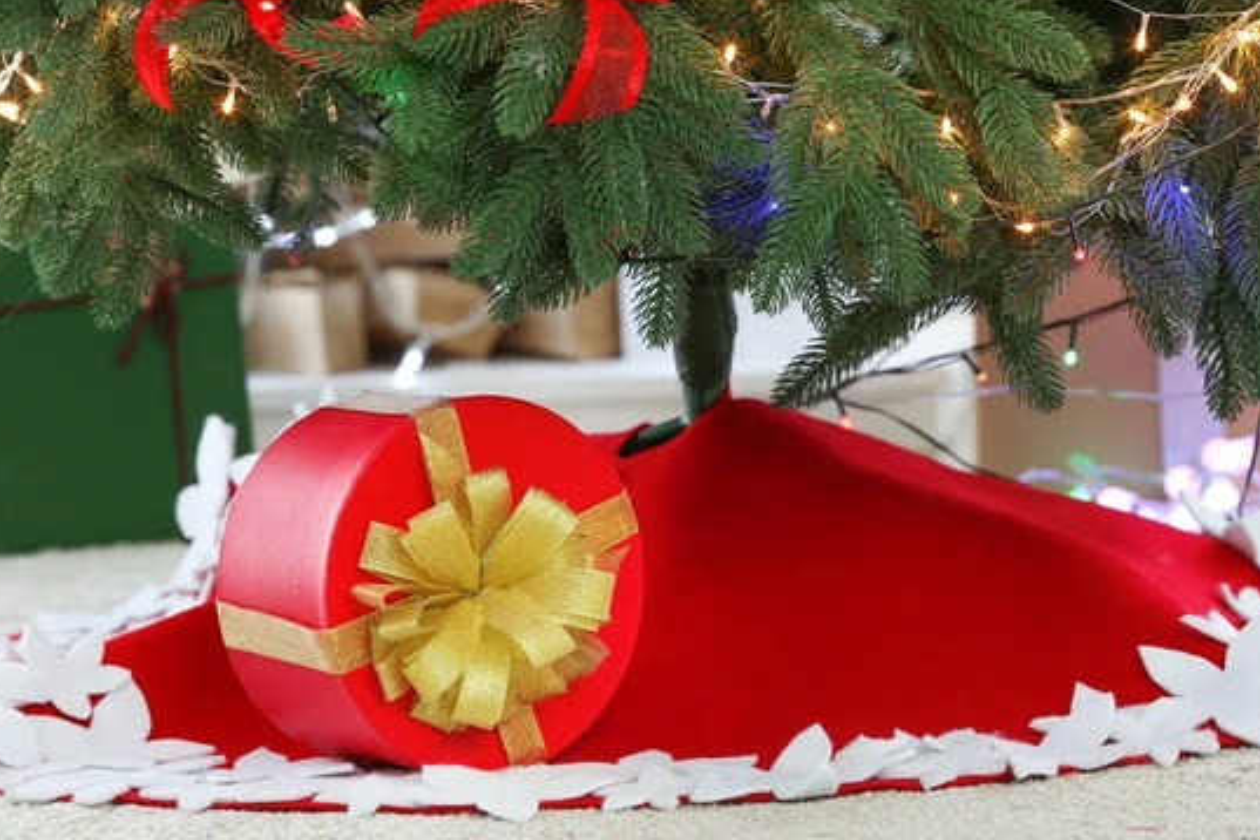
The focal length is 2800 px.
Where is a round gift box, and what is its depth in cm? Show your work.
Position in the image: (324, 571)
Edges: (226, 632), (620, 482)
Apparent size = √((620 − 226)² + (632 − 482)²) = 422 px
Actual size ≈ 21.7 cm
Distance = focal length × actual size / apparent size = 2800 × 21.7 / 422 = 144.0 cm
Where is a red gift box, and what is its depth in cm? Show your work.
Position in the image: (437, 594)
Edges: (217, 585), (639, 580)
Apparent size = √((639 − 217)² + (585 − 580)²) = 422 px
Actual size ≈ 21.8 cm
Distance = focal length × actual size / apparent size = 2800 × 21.8 / 422 = 144.6 cm
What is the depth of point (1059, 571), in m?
1.573
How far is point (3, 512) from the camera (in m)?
2.129
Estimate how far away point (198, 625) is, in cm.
158.6
